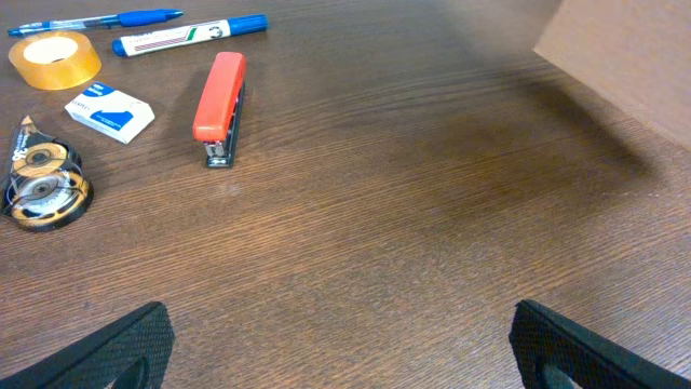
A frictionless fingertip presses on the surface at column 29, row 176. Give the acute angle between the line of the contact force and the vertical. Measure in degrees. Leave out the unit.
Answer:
7
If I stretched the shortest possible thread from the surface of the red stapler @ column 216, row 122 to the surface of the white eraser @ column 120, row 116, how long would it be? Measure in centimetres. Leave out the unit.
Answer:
4.6
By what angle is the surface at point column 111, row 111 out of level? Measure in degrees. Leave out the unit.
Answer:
6
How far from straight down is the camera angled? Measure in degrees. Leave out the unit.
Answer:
35
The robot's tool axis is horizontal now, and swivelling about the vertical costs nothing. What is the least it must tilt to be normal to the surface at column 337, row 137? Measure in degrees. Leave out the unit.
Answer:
90
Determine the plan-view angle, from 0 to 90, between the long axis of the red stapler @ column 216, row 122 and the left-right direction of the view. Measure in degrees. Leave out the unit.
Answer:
87
